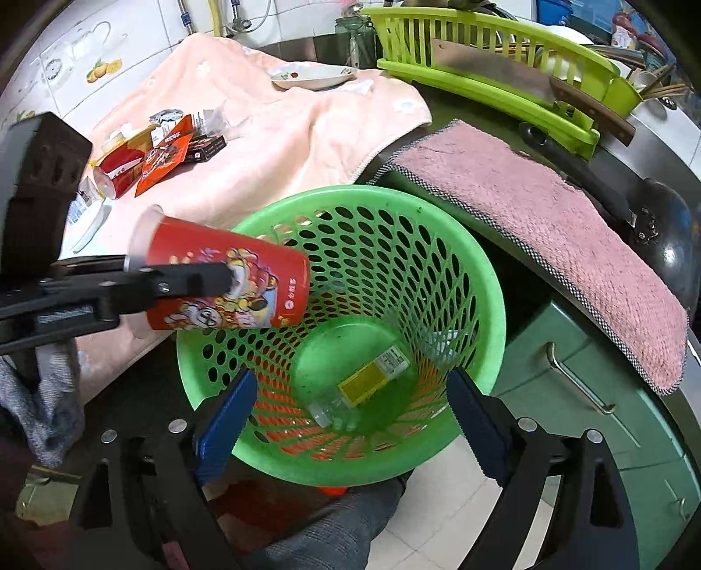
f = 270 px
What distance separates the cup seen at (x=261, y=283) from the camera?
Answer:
157 mm
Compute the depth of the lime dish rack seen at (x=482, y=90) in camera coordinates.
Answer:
264 mm
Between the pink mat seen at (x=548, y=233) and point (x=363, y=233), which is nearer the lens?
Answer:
the pink mat seen at (x=548, y=233)
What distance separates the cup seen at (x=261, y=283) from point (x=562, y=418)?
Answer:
417 mm
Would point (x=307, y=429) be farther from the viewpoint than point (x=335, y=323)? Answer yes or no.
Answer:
no
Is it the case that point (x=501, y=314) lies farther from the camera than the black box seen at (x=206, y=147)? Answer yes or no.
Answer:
no
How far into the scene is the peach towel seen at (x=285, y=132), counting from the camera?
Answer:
273 mm
